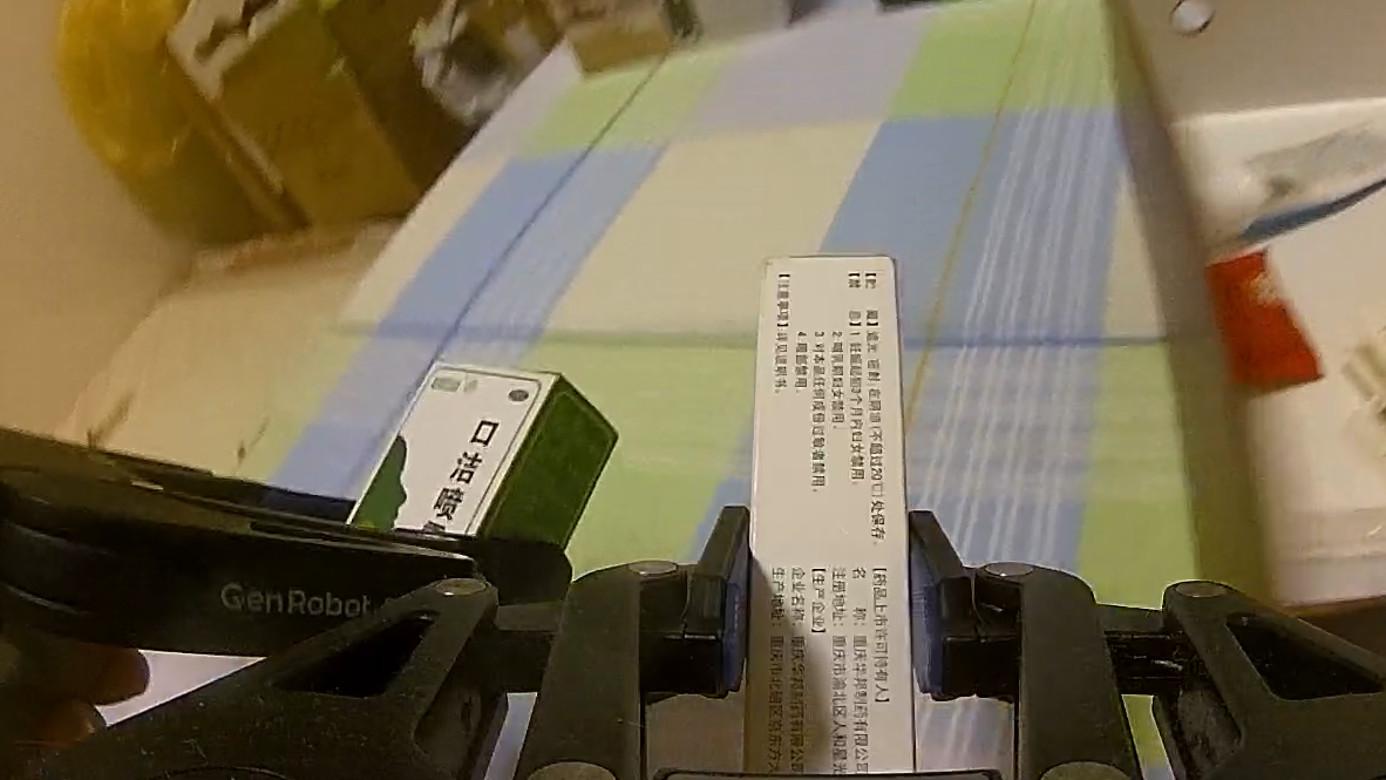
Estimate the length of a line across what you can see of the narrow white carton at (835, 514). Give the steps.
Physical size ≈ 2.3 cm
Edges: (752, 514), (905, 514)
Apparent size = 905 - 752 = 153 px
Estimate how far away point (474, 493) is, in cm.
19.8
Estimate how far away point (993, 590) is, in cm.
9.7
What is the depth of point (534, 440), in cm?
20.5
